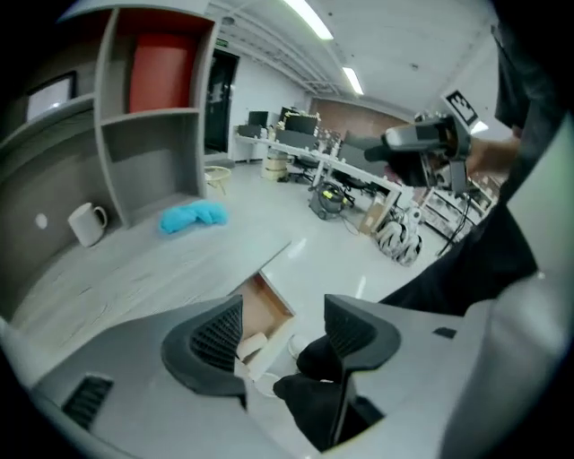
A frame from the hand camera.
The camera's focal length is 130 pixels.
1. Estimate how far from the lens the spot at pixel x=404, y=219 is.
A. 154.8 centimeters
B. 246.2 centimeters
A
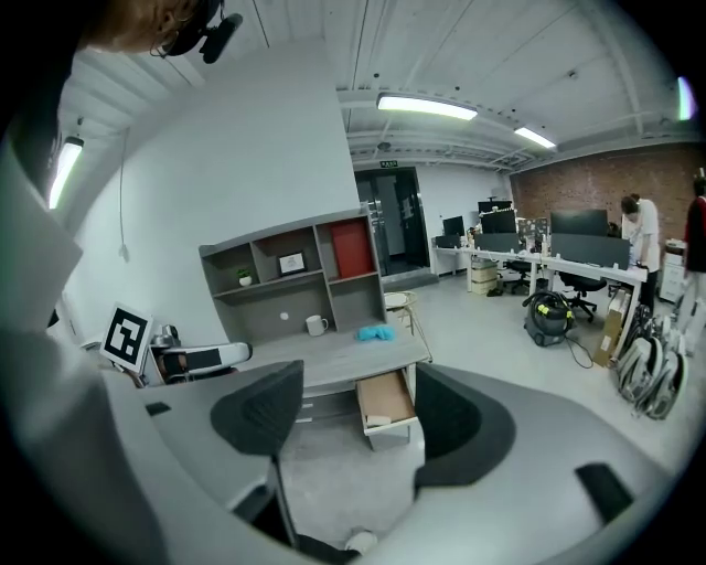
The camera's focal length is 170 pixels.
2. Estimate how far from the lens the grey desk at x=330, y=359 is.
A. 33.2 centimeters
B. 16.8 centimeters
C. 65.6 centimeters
C
